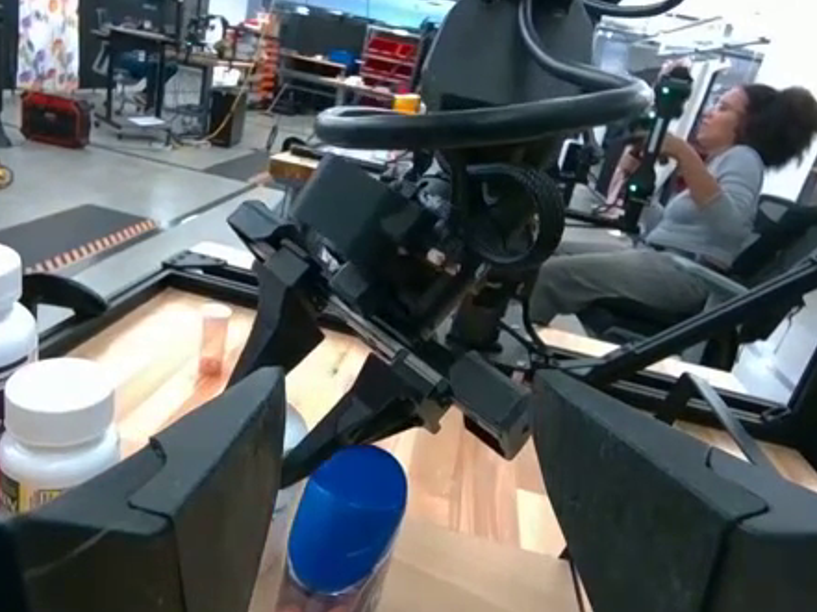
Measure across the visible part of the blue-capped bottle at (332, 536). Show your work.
Physical span ≈ 3.9 cm
Endpoints: (292, 525), (390, 553)
Apparent span = √((390 - 292)² + (553 - 525)²) = 102 px
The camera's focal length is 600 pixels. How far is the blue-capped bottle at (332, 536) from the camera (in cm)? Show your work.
Depth = focal length × physical span / apparent span = 600 × 3.9 / 102 = 22.9 cm
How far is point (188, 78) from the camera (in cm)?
534.5
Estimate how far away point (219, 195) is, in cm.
408.8
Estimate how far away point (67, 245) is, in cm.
284.3
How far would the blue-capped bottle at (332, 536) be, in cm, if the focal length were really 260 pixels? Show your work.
Depth = focal length × physical span / apparent span = 260 × 3.9 / 102 = 9.9 cm
